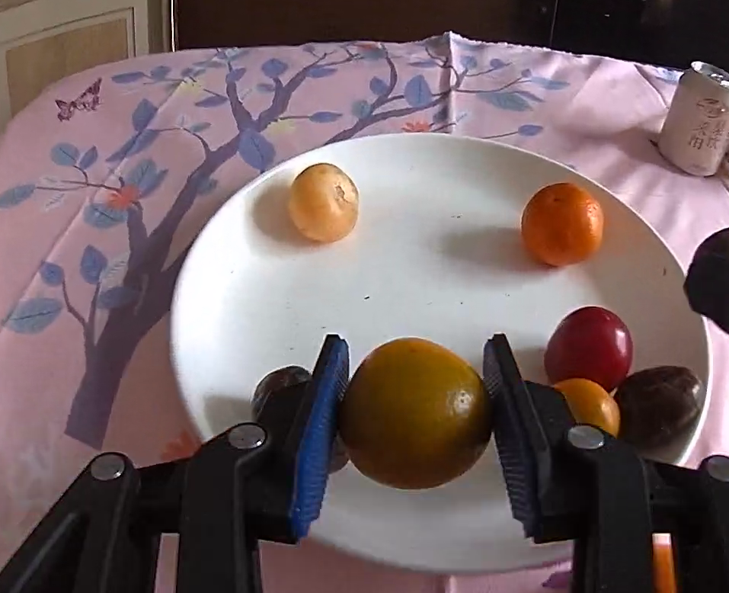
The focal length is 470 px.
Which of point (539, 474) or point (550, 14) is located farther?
point (550, 14)

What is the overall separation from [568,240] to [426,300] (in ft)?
0.269

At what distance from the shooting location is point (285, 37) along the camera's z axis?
93.2 cm

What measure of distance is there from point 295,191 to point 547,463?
19.9 cm

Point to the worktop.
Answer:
(2, 310)

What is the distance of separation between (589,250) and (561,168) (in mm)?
68

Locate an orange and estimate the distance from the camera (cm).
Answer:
(562,222), 22.7 cm

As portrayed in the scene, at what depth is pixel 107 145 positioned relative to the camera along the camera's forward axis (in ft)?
1.122

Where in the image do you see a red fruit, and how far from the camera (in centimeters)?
[590, 347], 17.5 centimeters

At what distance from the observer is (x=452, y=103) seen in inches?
14.63

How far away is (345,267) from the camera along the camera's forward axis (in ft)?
0.827

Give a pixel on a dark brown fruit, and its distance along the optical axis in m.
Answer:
[658, 406], 0.153 m

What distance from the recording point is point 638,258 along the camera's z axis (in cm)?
23.1

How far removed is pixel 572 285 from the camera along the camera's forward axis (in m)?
0.243

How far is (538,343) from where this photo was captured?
221mm

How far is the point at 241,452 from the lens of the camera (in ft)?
0.251

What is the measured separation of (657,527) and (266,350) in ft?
0.597

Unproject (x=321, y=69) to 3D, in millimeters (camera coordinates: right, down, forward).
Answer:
(-45, -210, 402)

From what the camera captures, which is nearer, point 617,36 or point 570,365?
point 570,365

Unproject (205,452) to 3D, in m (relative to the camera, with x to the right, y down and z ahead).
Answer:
(-0.028, 0.028, 0.076)

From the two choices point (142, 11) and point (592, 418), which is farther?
point (142, 11)
